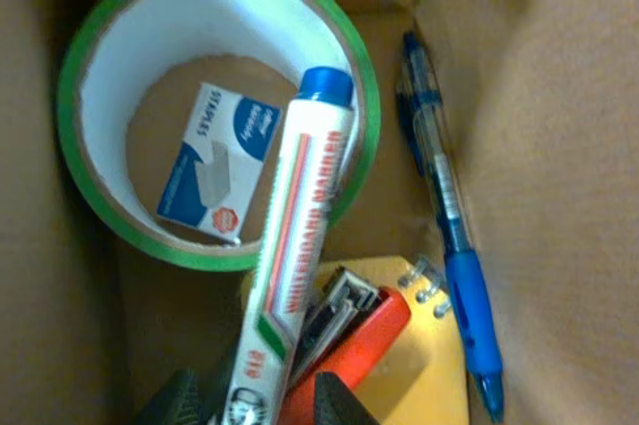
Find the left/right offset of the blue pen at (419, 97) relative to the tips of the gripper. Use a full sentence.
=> The lateral shift required before the jaws line up with the blue pen at (419, 97) is 6.2 centimeters right.
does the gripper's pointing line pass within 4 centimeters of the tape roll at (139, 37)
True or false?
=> false
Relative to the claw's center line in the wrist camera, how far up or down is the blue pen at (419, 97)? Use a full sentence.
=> Looking through the wrist camera, the vertical separation between the gripper's forward line and the blue pen at (419, 97) is 5.1 centimeters up.
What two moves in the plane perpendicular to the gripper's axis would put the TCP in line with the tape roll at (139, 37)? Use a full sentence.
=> Aligning the claw with the tape roll at (139, 37) in the tool frame takes 3.7 centimeters left and 7.2 centimeters up.
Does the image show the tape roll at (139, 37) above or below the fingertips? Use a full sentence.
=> The tape roll at (139, 37) appears above the fingertips in the image.
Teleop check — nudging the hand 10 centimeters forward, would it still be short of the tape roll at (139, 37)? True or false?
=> false
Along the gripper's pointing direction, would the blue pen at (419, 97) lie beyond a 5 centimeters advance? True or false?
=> true
